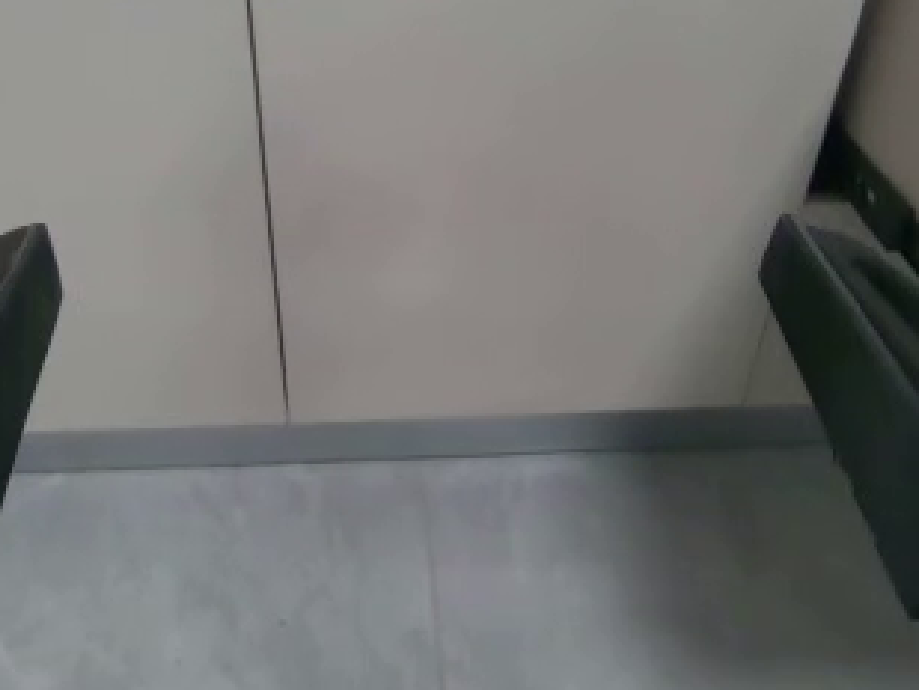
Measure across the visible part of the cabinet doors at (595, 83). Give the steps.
Real size ≈ 40.9 cm
Edges: (260, 83), (834, 83)
Size in the image = 834 - 260 = 574 px
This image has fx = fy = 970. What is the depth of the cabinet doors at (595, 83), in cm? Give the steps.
Depth = focal length * real size / size in the image = 970 * 40.9 / 574 = 69.1 cm
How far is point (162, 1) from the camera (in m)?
0.624
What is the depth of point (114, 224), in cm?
73.4
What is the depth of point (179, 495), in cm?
95.9
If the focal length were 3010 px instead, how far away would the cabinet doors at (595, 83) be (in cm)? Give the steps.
Depth = focal length * real size / size in the image = 3010 * 40.9 / 574 = 214.5 cm
